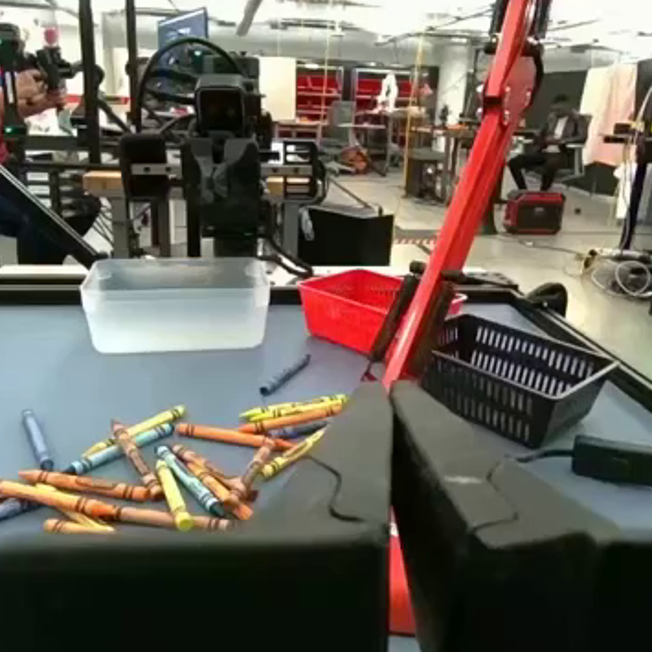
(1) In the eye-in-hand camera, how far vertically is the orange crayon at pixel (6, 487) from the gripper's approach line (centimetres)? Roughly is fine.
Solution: down by 16 centimeters
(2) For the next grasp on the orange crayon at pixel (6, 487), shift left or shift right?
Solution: left
